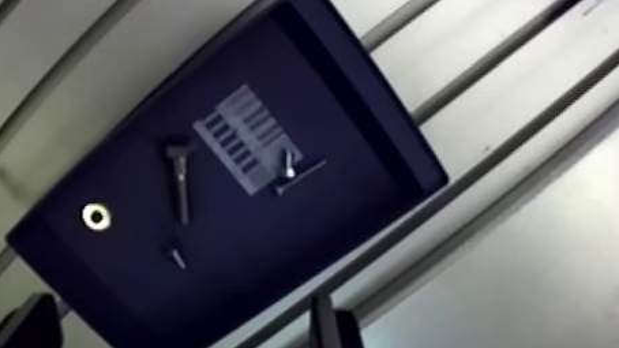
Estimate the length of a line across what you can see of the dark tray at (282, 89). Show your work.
Actual span ~ 13.0 cm
Edge pixels: (152, 96), (287, 293)
Apparent span = sqrt((287 - 152)**2 + (293 - 96)**2) = 239 px
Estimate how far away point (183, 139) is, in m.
0.268
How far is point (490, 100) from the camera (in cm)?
27.2
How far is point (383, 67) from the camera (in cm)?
26.3
